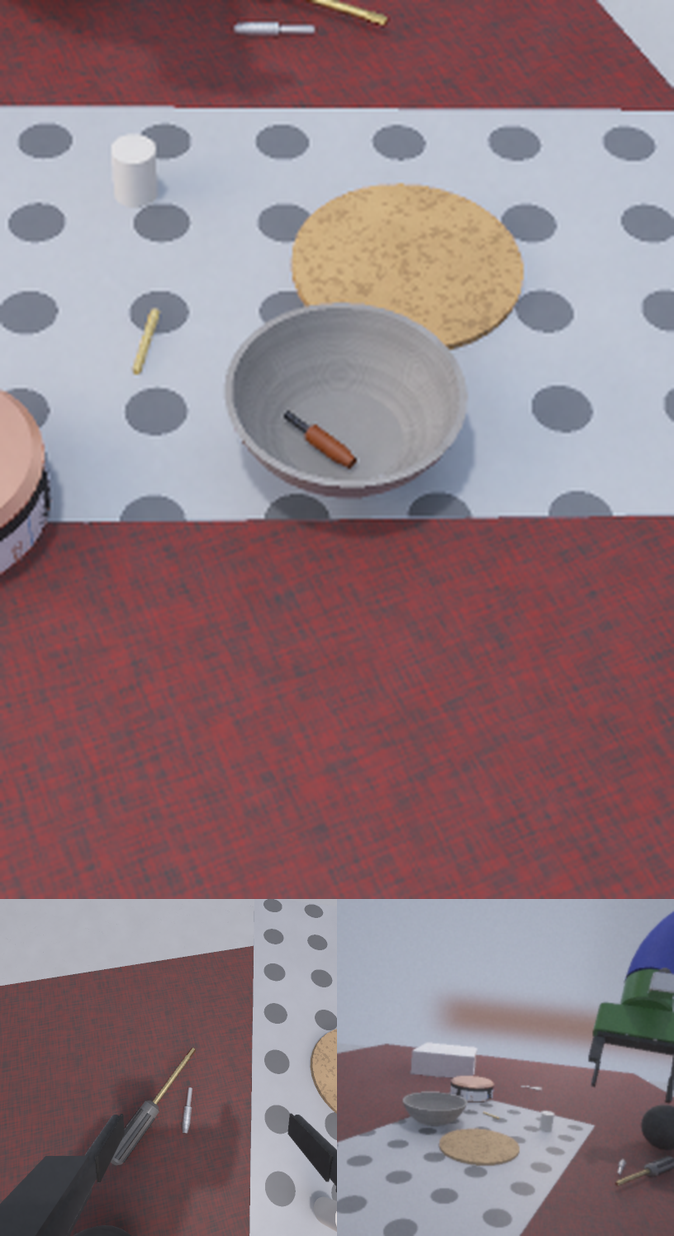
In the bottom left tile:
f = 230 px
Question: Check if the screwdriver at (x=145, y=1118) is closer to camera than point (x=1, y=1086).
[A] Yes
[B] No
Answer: [A] Yes

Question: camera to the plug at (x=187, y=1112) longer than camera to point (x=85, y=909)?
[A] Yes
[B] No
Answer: [B] No

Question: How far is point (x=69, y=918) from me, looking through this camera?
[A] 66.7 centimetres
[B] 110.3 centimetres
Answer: [B] 110.3 centimetres

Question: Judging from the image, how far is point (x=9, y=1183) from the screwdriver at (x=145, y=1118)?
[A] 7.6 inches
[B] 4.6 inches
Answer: [B] 4.6 inches

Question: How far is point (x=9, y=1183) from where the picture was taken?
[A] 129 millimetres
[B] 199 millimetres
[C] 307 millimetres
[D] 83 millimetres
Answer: [B] 199 millimetres

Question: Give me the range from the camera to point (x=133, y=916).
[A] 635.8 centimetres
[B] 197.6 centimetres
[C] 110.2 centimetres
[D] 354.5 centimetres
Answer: [C] 110.2 centimetres

